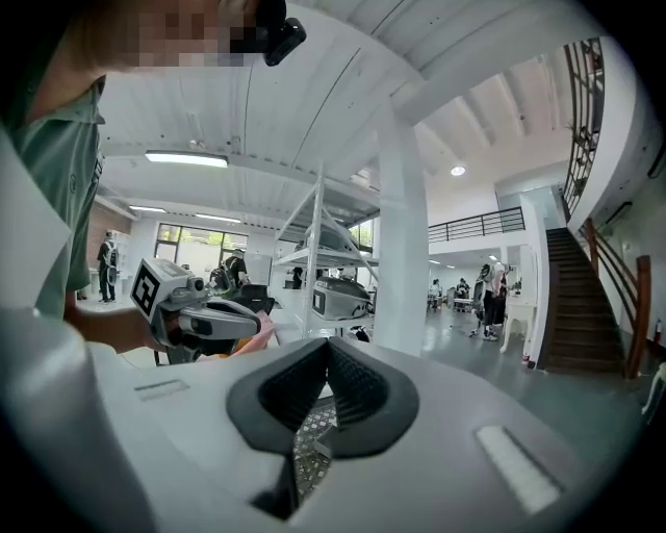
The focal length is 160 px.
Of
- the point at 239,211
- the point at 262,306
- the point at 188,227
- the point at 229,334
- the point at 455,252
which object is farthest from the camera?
the point at 455,252

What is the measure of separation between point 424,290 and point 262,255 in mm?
5564

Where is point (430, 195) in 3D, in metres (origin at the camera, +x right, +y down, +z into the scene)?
(4.546, -3.118, 6.210)

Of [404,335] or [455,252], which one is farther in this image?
[455,252]

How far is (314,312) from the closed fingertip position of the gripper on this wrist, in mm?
1064

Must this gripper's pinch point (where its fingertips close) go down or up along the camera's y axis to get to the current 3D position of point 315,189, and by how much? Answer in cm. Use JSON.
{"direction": "up", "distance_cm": 52.4}

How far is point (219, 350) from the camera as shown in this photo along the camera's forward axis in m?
0.196

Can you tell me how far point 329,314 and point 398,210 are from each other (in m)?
0.778

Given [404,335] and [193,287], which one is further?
[404,335]

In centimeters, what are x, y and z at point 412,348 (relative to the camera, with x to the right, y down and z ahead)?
(49.6, 51.8, 83.0)

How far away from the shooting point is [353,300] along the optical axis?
103.8cm

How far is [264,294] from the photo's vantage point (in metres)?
1.801

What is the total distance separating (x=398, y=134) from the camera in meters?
0.921

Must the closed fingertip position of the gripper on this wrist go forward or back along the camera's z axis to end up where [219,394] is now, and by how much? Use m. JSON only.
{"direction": "back", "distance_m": 0.065}

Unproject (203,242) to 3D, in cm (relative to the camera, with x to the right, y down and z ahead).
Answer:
(-466.5, -77.4, 483.0)

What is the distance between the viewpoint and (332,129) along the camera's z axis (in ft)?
4.952

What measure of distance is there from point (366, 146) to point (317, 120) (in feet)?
2.046

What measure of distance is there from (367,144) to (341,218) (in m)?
0.845

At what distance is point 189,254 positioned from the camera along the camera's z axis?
4.597 m

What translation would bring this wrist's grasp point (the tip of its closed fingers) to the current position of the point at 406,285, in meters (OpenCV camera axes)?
(0.422, 0.072, 0.710)

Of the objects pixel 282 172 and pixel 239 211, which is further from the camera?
pixel 239 211

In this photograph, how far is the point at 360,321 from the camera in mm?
1017

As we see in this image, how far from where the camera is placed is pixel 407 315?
0.813 metres

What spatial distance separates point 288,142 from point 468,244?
6595mm

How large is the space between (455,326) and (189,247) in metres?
8.461

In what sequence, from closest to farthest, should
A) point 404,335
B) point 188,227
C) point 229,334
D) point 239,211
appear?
point 229,334 → point 404,335 → point 239,211 → point 188,227

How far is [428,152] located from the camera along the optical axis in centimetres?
415.2
